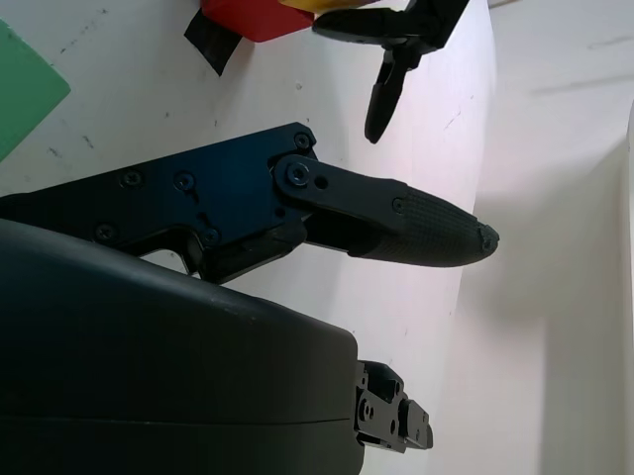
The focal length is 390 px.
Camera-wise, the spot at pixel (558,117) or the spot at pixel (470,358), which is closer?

spot at pixel (470,358)

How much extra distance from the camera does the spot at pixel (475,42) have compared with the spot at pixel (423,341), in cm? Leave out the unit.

12

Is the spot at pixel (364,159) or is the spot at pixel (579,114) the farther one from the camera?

spot at pixel (579,114)

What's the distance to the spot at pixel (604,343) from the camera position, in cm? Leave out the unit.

69

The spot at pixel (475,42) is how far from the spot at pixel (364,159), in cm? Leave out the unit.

45

